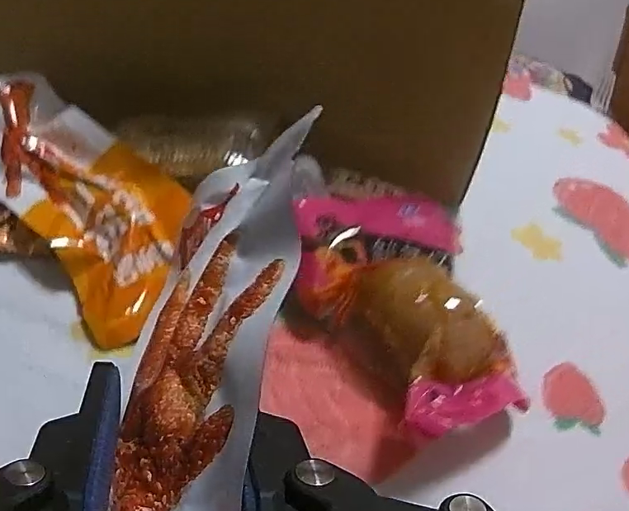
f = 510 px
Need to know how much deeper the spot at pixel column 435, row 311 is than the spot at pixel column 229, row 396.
66 millimetres.
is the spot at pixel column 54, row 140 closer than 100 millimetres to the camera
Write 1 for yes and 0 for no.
0
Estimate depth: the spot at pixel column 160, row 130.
212 millimetres.
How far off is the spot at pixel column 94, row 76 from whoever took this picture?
230 millimetres.
